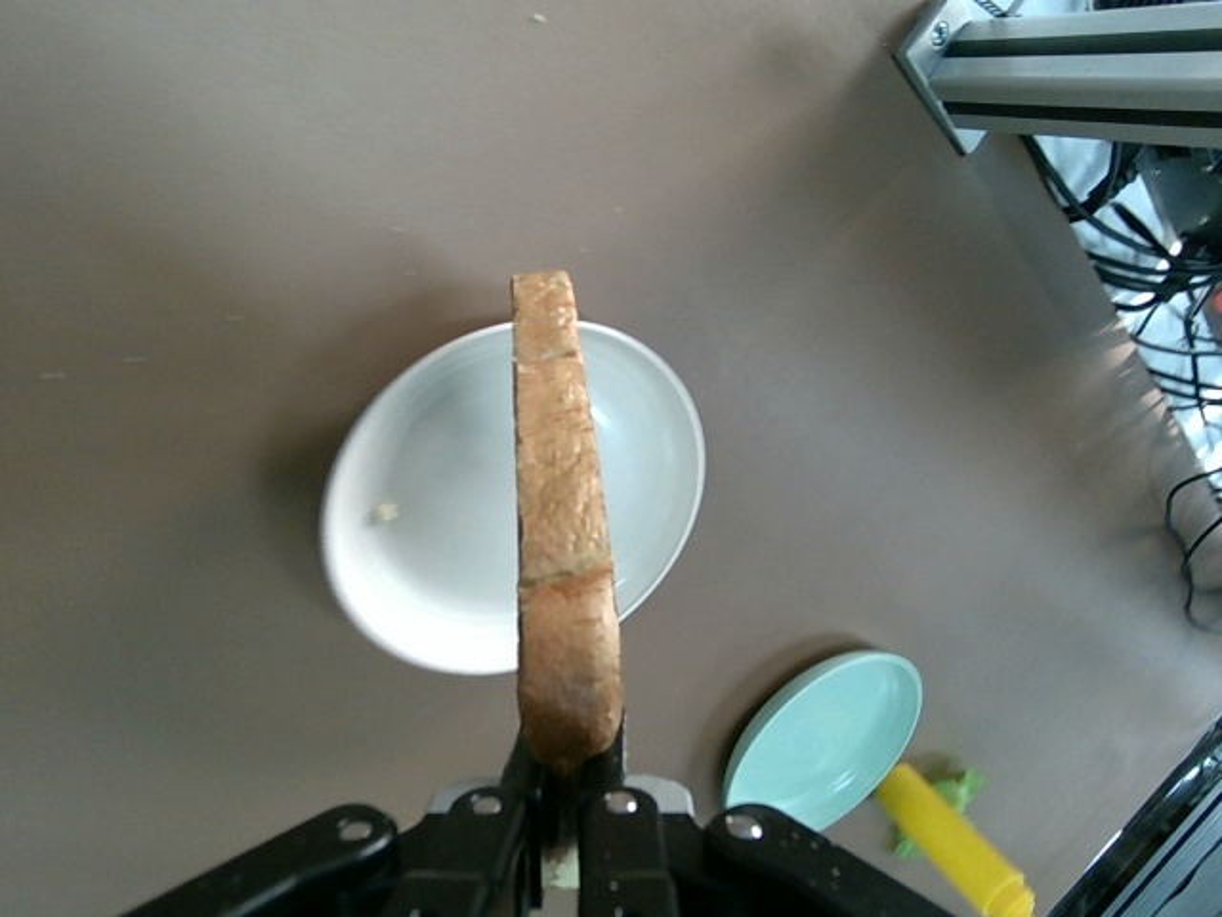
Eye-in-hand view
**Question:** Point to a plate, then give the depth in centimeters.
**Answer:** [430, 526], 37.6 cm

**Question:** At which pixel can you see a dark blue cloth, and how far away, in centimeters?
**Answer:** I can't spot any dark blue cloth.

